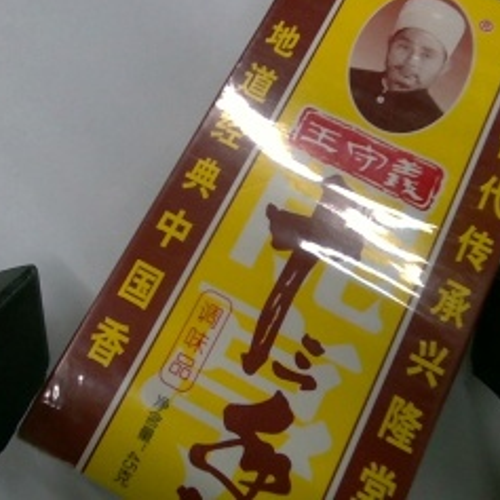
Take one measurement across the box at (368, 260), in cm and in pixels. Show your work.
True size ≈ 5.7 cm
Opposite edges: (170, 179), (481, 306)
Size in pixels = √((481 - 170)² + (306 - 179)²) = 336 px
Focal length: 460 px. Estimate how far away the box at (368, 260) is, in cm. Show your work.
Distance from the camera = focal length · true size / size in pixels = 460 · 5.7 / 336 = 7.8 cm
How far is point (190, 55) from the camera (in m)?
0.114
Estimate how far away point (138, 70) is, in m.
0.113
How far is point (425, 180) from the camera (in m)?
0.082
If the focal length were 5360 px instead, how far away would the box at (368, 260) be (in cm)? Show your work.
Distance from the camera = focal length · true size / size in pixels = 5360 · 5.7 / 336 = 90.9 cm
